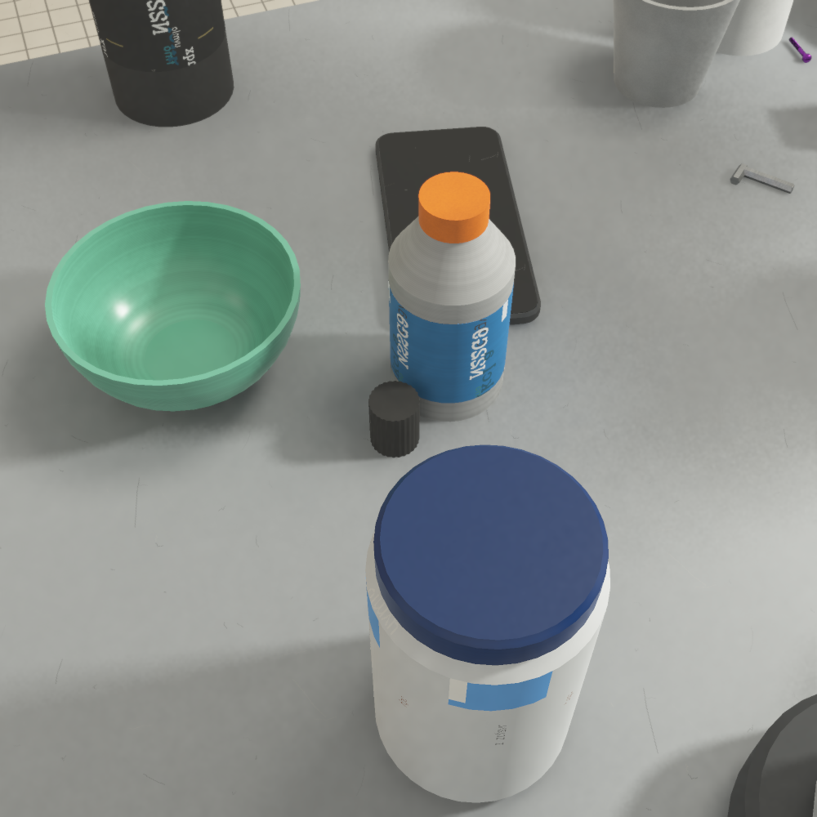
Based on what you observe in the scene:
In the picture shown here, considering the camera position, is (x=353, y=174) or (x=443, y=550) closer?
(x=443, y=550)

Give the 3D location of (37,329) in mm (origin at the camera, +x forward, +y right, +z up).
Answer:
(566, -195, 41)

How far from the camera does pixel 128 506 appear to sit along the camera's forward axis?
500mm

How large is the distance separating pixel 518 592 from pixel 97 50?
21.58 inches

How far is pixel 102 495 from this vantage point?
0.503 meters

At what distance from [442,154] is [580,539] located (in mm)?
364

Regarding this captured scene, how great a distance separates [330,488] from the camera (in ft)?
1.658

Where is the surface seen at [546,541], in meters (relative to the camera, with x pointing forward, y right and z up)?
(0.330, 0.042, -0.041)

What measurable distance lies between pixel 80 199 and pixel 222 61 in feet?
0.406

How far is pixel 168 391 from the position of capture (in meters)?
0.480

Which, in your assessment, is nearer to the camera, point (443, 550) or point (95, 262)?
point (443, 550)

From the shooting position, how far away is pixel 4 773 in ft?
1.393

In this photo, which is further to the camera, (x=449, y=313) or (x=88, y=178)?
(x=88, y=178)

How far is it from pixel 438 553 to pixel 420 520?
0.013 meters

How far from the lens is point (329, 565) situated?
48.1 centimetres

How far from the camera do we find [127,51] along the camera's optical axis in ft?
2.057

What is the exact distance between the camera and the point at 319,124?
2.193 ft
